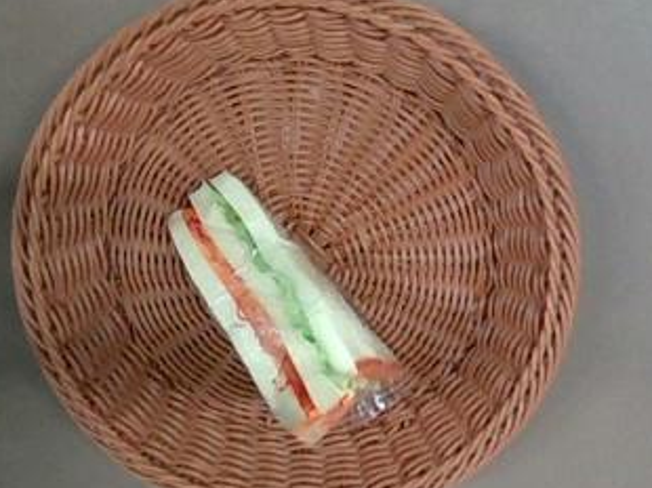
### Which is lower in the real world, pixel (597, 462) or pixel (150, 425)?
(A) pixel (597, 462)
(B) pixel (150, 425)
(A)

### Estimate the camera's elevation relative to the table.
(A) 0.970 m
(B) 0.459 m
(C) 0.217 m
(B)

